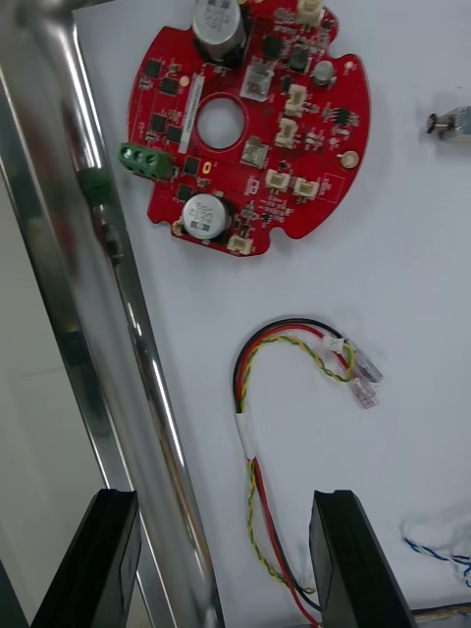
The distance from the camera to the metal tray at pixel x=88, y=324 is 14.2 centimetres.
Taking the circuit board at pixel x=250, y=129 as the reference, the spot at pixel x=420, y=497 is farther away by 4.4 centimetres.
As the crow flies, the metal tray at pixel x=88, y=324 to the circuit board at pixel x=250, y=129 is 9.3 centimetres.
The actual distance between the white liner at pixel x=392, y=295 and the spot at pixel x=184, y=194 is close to 9.7 centimetres.
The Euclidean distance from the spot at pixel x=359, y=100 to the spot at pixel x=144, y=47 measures 8.3 centimetres.
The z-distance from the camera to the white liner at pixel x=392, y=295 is 16.6 centimetres.
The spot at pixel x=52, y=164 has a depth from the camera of 13.4 centimetres.
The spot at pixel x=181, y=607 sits 17.3 centimetres from the camera.
